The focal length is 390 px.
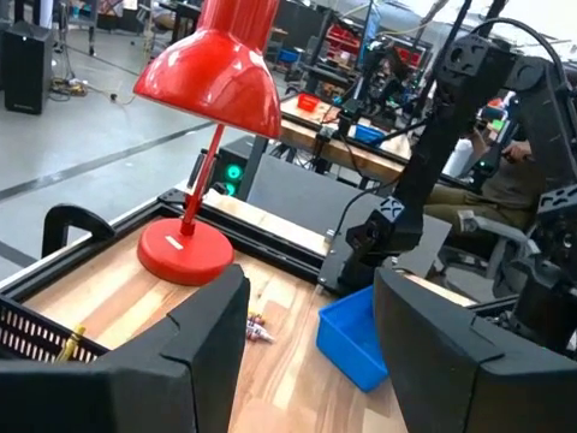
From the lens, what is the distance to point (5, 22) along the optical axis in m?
3.106

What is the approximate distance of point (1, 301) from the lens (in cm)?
36.4

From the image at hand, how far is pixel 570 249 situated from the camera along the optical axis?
38.1cm

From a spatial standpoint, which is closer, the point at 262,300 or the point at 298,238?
the point at 262,300

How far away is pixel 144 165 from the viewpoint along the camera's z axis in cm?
290.7

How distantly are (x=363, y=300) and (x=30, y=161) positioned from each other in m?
2.575

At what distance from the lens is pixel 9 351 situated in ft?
1.221

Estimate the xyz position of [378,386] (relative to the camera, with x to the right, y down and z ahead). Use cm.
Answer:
(11.6, 22.1, 50.5)

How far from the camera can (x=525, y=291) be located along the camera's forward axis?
0.415 m

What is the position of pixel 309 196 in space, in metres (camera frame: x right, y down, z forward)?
(0.086, -0.083, 1.631)

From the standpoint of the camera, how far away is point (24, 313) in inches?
14.28

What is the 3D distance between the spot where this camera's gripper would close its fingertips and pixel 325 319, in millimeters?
408

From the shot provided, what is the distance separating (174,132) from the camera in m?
3.755

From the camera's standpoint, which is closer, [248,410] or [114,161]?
[248,410]

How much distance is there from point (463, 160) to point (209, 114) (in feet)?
5.774

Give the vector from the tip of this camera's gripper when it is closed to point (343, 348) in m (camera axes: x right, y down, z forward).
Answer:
(0.061, 0.146, 0.380)

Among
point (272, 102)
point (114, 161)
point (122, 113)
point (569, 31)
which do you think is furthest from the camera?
point (569, 31)

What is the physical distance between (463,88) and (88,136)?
3.151 m

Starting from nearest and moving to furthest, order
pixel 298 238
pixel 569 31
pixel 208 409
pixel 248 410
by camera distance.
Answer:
pixel 208 409, pixel 248 410, pixel 298 238, pixel 569 31

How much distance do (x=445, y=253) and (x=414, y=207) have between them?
4.093ft

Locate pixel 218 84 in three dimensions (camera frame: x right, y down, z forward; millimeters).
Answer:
(-51, -94, 278)

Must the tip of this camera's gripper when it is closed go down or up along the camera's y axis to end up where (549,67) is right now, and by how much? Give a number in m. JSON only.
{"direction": "up", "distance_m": 0.182}

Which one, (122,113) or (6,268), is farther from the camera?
(122,113)

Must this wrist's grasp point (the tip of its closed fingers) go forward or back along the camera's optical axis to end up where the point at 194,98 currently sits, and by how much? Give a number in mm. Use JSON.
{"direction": "forward", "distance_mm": 166}

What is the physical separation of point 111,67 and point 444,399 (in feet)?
19.064

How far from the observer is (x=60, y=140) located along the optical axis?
2.830m

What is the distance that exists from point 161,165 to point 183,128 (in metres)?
1.057
